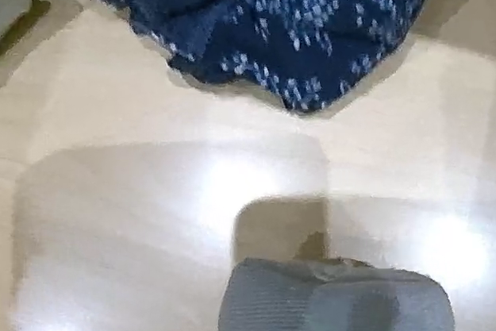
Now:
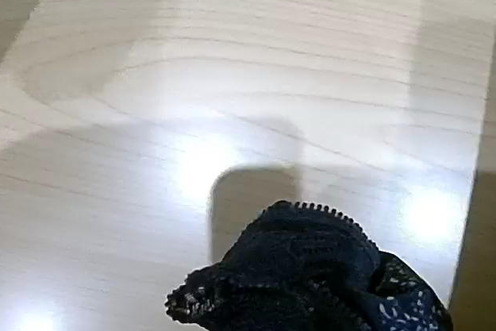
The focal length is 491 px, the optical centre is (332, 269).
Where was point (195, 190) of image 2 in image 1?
hidden
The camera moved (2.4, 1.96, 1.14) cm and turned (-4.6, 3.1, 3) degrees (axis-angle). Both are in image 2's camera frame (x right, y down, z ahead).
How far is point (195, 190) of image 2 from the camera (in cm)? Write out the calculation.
Same point in image 1: hidden, so can't triangulate
Depth ~ 12.9 cm
